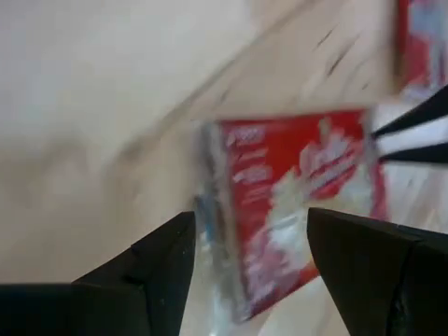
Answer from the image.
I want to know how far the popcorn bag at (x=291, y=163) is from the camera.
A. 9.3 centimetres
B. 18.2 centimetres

B

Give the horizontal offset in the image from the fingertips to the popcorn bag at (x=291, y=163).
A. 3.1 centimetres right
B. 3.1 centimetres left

A

